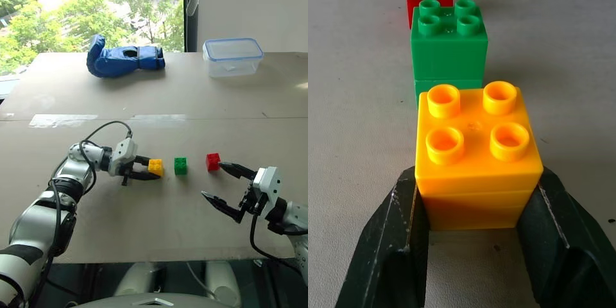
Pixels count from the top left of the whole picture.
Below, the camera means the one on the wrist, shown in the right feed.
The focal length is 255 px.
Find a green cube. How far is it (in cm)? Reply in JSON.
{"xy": [449, 44], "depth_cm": 10.2}
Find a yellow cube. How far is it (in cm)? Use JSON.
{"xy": [475, 154], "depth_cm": 7.0}
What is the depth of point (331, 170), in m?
0.106
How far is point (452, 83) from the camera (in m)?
0.118
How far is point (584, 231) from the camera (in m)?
0.060
